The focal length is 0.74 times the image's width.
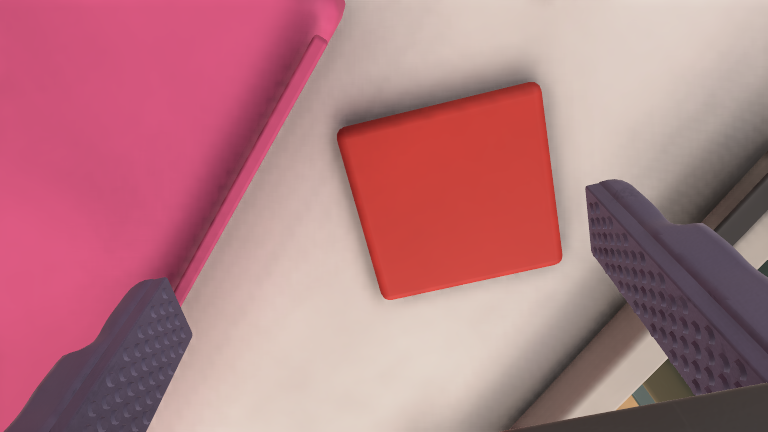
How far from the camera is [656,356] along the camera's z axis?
0.227 meters

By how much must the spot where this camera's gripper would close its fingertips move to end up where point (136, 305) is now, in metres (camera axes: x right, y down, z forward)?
(-0.059, 0.009, -0.012)

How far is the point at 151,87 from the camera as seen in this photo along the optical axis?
0.154m

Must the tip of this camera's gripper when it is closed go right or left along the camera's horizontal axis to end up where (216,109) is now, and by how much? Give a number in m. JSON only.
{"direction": "left", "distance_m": 0.044}

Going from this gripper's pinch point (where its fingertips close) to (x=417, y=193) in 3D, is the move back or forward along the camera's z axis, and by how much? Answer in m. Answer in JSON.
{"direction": "forward", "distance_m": 0.061}

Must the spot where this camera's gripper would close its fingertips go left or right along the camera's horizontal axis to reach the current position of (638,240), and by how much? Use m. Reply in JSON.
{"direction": "right", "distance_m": 0.053}

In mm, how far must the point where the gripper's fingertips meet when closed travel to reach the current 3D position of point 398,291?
81

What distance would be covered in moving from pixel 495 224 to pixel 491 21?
74 mm

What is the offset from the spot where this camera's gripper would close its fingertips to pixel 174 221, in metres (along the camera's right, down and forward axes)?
(-0.061, -0.011, 0.018)

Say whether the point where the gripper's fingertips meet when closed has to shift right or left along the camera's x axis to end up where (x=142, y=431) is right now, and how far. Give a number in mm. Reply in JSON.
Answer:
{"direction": "left", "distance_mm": 52}

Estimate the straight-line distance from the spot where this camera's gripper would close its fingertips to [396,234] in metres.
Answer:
0.068

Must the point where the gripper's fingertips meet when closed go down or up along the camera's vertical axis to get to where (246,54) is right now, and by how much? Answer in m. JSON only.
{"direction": "up", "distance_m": 0.055}

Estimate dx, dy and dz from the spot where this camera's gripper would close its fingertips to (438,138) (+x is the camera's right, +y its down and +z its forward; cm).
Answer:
(2.1, -4.1, 5.2)

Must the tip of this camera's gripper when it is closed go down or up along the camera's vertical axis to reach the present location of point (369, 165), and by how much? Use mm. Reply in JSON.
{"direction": "up", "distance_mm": 31}

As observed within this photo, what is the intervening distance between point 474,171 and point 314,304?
8.9 centimetres

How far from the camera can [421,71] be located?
20.2 cm

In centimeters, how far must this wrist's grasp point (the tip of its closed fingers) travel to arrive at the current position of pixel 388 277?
7.7

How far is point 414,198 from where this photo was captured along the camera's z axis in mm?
214

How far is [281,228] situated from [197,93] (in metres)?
0.082

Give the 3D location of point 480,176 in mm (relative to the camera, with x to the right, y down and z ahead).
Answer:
(36, -15, 211)
